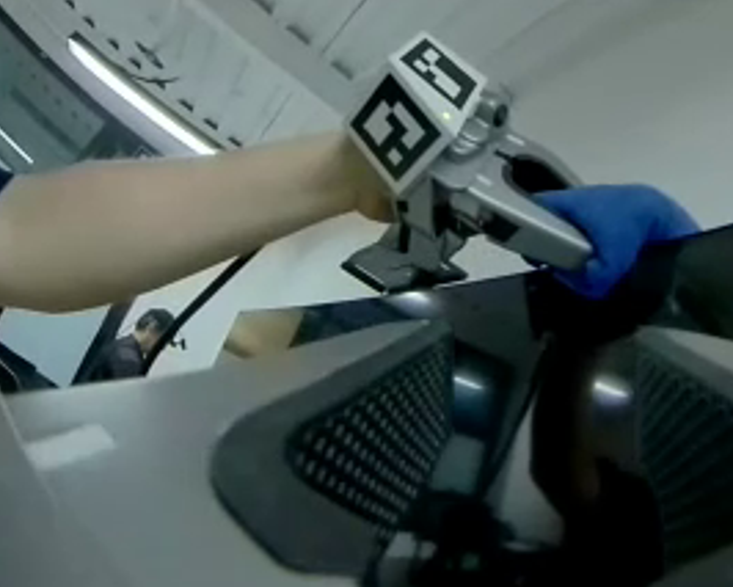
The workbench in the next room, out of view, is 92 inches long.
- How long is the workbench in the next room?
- 92 inches
- Identify the one closer to the camera: the surface at (445, 97) or the surface at (505, 152).
- The surface at (445, 97)
- Need to know if the point at (624, 232) is further from the camera than the surface at (588, 158). Answer yes or no.
- No
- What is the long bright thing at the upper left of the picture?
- A ceiling light
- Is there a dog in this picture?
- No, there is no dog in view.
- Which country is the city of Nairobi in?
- Kenya
- Could you work out the distance between the point at (624, 232) and the surface at (373, 59)?
- 184.3 centimeters
- camera to the surface at (243, 290) distance pls
- 329.3 centimeters
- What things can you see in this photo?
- Bare arm, blue glove, gripper with black-and-white markers, mesh grilles, ceiling light, person in background
